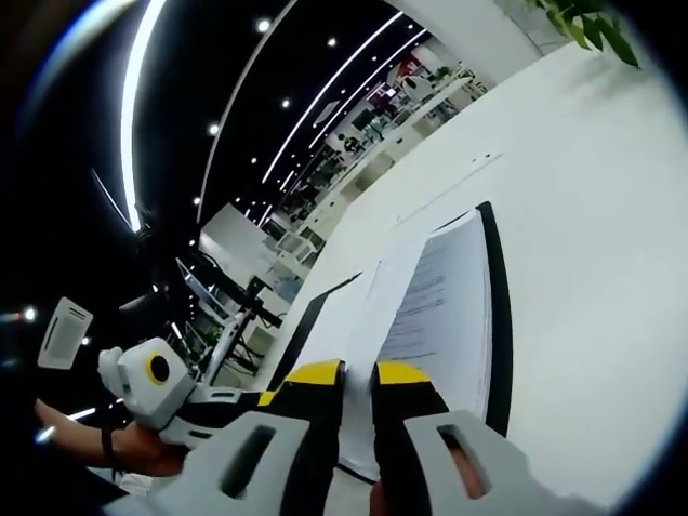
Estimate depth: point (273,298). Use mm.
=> about 2143 mm
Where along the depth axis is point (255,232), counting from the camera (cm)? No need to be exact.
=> about 465 cm
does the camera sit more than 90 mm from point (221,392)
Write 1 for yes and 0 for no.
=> 1
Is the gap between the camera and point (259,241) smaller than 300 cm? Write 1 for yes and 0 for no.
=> 0
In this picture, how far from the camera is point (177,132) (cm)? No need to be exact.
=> about 210 cm
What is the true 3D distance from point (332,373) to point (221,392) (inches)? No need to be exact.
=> about 6 in
